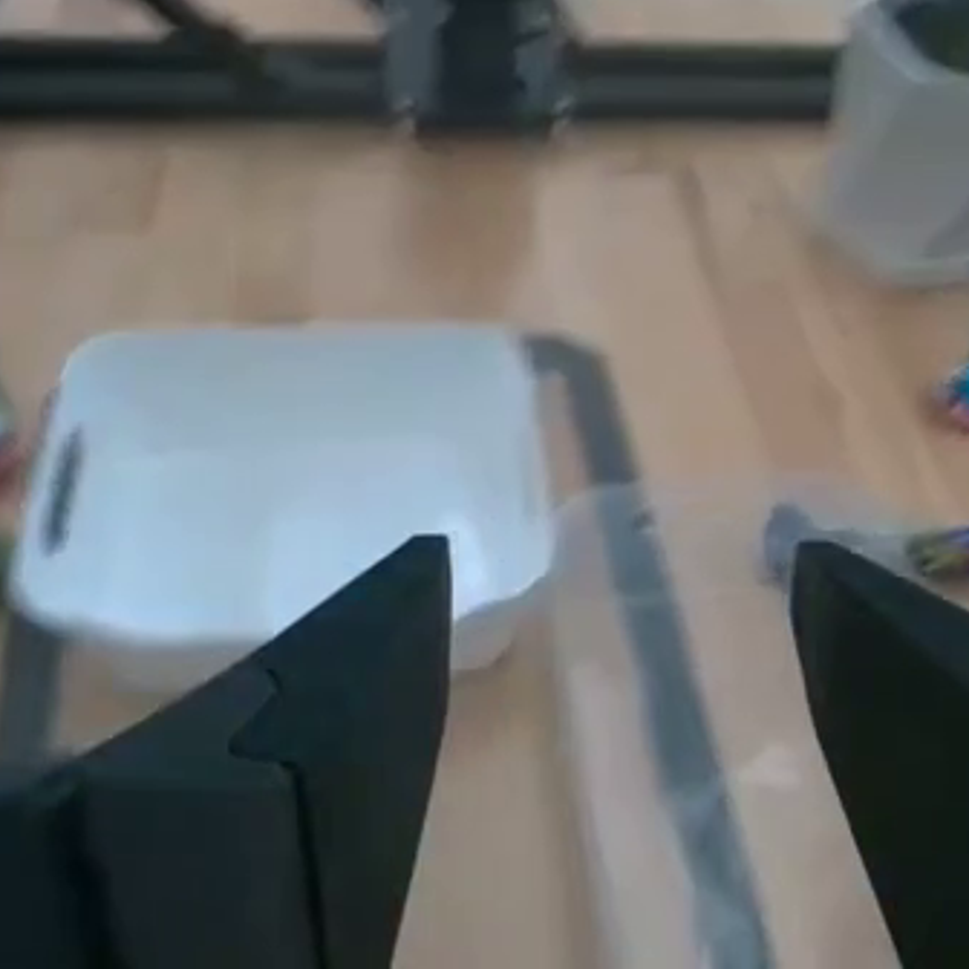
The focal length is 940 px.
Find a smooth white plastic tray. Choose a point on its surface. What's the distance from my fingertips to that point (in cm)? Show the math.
Where the fingertips would meet: at (617, 610), depth ≈ 10.9 cm
Smooth white plastic tray: at (255, 448), depth ≈ 46.1 cm
Forward = object depth − fingertip depth = 46.1 − 10.9 = 35.2 cm
Right of the fingertips ≈ -14.3 cm
Down from the fingertips ≈ -1.9 cm
Straight-line distance = √(forward² + right² + down²) = √(35.2² + (-14.3)² + (-1.9)²) = 38.0 cm
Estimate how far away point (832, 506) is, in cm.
48.6
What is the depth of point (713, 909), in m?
0.363
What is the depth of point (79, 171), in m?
0.587
